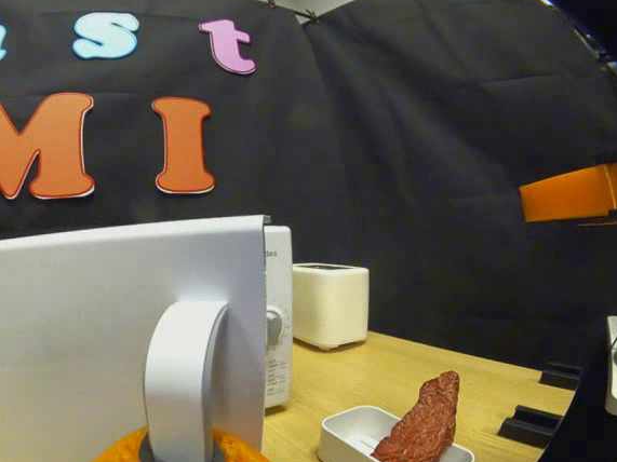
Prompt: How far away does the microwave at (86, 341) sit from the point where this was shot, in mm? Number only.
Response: 113

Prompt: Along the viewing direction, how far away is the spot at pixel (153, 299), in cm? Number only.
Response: 12

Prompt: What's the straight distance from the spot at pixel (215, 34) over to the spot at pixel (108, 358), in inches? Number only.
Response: 48

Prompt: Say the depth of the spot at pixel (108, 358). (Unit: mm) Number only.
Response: 112

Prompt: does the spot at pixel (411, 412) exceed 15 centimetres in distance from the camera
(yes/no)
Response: Yes

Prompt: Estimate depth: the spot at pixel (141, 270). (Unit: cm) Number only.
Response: 12

